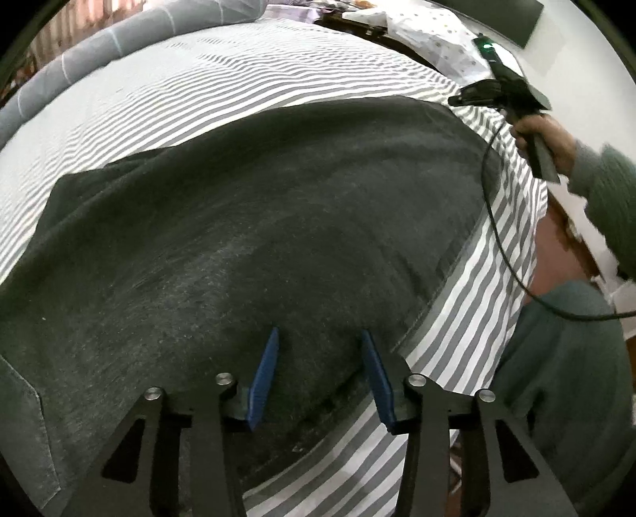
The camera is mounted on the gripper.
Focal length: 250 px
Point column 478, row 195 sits 21 centimeters from the camera.
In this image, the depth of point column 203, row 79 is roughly 22 centimeters.
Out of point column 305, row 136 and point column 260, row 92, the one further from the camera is point column 260, row 92.
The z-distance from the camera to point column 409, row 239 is 15 centimeters.
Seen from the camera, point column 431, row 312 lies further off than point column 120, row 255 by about 4 centimeters.
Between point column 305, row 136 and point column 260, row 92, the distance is 12 centimeters.
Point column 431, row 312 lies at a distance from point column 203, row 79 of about 37 centimeters.
